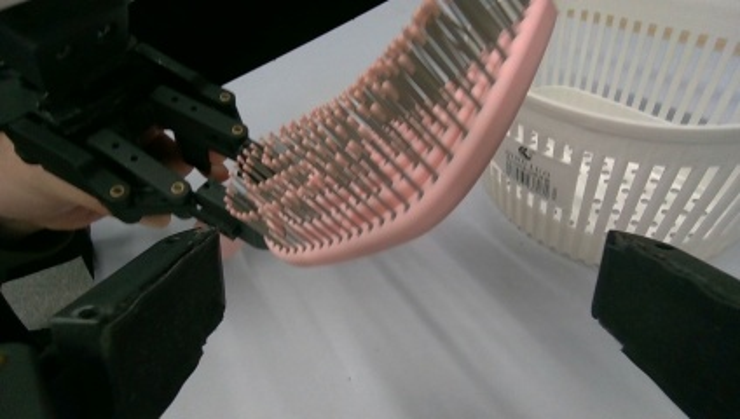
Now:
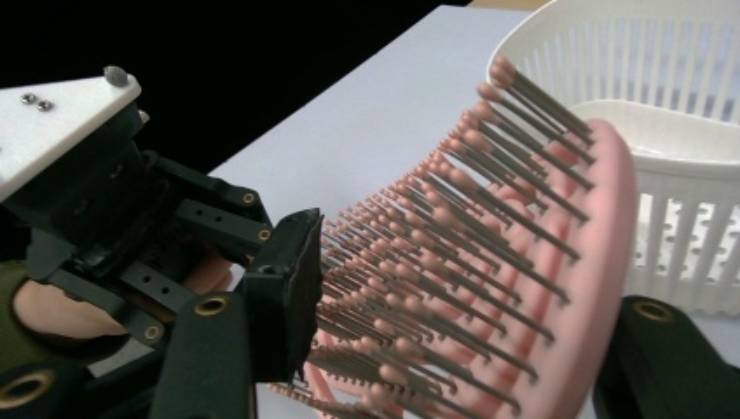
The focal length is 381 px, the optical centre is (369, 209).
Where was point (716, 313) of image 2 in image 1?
hidden
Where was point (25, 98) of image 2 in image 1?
out of view
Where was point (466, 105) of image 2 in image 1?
hidden
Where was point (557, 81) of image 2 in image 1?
hidden
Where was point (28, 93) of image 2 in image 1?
out of view
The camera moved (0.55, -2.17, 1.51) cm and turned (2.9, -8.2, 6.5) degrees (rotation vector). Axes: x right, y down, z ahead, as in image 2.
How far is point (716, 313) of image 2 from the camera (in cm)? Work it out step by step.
In image 1: hidden, so can't triangulate
Estimated depth ≈ 16.7 cm
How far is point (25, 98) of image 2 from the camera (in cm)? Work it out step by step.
In image 1: out of view, so can't triangulate
Estimated depth ≈ 12.3 cm
